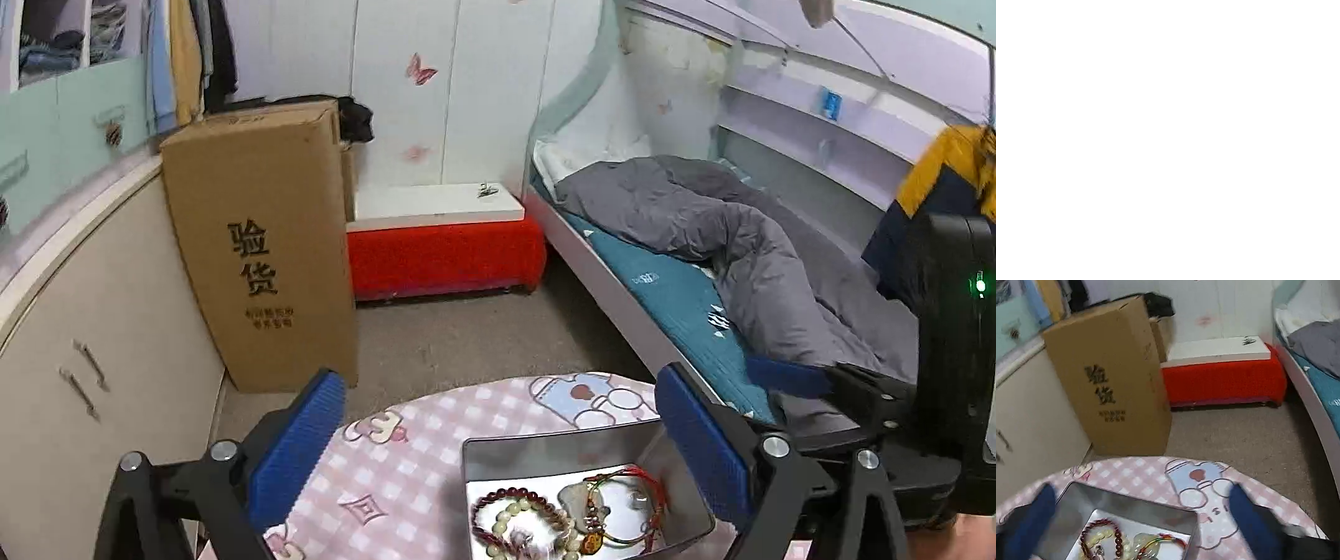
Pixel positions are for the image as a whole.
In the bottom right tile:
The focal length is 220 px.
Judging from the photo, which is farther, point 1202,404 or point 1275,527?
point 1202,404

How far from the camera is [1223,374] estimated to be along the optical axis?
129.6 cm

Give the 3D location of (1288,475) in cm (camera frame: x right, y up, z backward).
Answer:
(63.2, -27.8, -101.1)

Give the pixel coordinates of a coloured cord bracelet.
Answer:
[1163, 540]

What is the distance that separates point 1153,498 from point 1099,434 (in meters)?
1.062

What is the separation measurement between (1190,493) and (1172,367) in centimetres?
115.4

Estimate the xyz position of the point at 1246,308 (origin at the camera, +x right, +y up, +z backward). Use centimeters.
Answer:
(55.6, 75.6, -134.0)

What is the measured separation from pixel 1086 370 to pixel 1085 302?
0.649 meters

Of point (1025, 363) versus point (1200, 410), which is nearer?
point (1025, 363)

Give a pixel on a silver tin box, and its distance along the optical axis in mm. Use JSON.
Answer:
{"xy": [1101, 502], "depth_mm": 236}

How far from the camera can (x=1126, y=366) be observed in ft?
3.151

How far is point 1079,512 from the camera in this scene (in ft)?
0.772

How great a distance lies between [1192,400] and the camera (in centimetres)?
144.8

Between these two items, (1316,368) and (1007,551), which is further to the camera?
(1316,368)

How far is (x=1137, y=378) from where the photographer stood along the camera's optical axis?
3.301ft

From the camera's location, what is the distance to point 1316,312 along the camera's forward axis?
1.207m

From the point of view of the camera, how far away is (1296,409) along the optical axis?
1367 mm

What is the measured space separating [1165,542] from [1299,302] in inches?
64.41

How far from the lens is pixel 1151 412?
1126 millimetres
